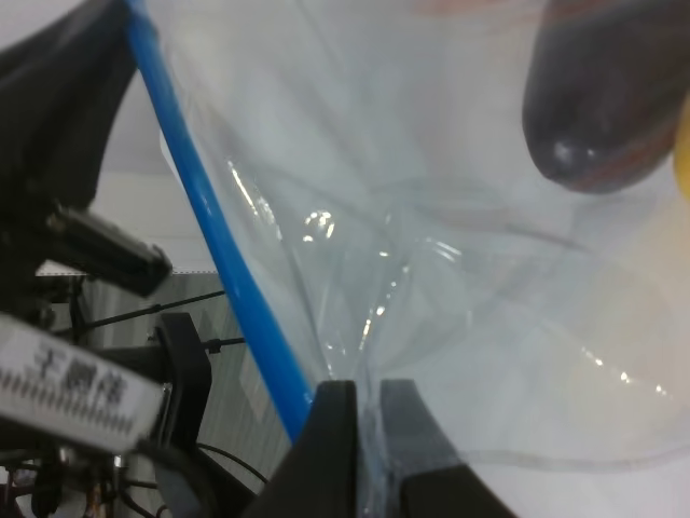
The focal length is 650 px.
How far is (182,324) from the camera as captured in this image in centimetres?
64.6

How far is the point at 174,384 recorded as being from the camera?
596 mm

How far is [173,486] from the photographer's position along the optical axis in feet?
2.088

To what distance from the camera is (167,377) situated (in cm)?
60.7
